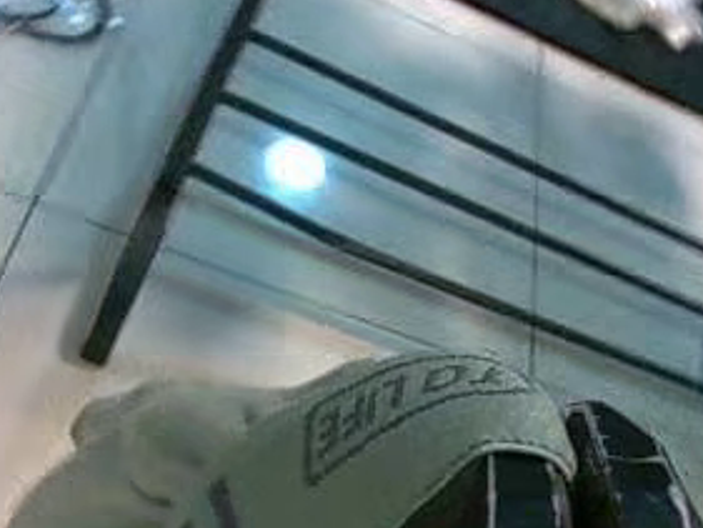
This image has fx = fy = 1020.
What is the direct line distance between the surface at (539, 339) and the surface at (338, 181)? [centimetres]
~27.4 cm

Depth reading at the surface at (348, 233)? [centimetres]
~104.7 cm

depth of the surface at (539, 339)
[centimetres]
~109.2 cm

